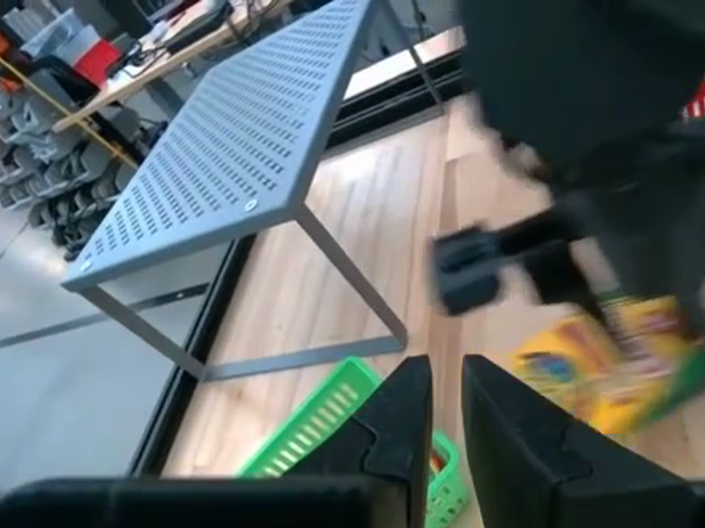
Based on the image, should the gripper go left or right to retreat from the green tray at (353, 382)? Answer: right
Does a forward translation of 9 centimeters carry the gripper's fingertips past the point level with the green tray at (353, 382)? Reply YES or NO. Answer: NO
